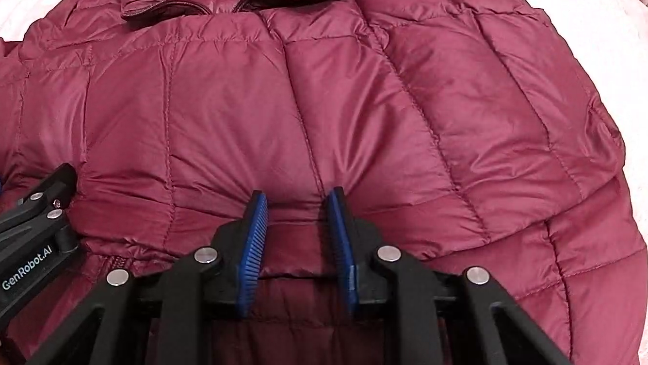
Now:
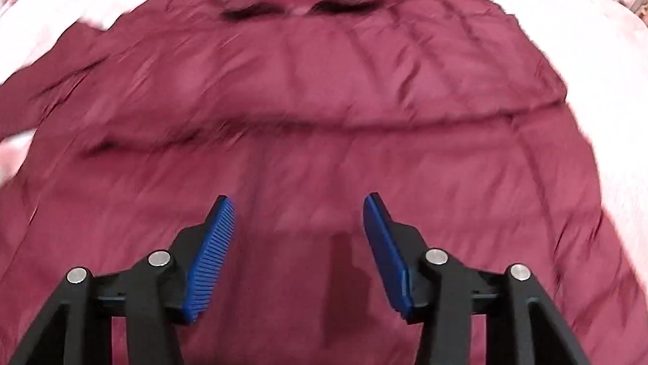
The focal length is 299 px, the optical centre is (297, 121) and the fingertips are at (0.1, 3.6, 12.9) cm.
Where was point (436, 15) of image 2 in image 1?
[432, 11]
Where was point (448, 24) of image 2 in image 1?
[452, 28]
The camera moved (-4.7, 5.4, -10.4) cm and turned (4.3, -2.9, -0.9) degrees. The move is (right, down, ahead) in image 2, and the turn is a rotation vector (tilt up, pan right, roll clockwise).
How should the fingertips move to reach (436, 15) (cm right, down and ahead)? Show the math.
Match in image 1: (432, 11)
Lens distortion: too large to triangulate
Depth by eye ≈ 28.2 cm
Right of the camera ≈ 15.0 cm
Down from the camera ≈ -11.4 cm
Offset = (right, down, depth) - fingertips = (15.0, -11.4, 28.2) - (0.1, 3.6, 12.9) = (14.9, -15.0, 15.3) cm
Is that point where the fingertips would close? no
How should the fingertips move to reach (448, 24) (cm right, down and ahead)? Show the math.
Match in image 1: (452, 28)
Lens distortion: too large to triangulate
Depth by eye ≈ 26.8 cm
Right of the camera ≈ 15.6 cm
Down from the camera ≈ -9.9 cm
Offset = (right, down, depth) - fingertips = (15.6, -9.9, 26.8) - (0.1, 3.6, 12.9) = (15.5, -13.5, 13.9) cm
Is that point where the fingertips would close? no
